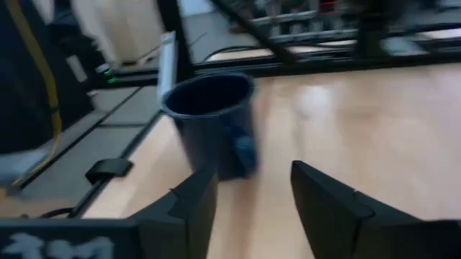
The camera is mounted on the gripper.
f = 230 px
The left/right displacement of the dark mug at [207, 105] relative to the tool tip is 4.0 cm to the left.
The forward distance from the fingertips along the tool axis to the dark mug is 17.6 cm.
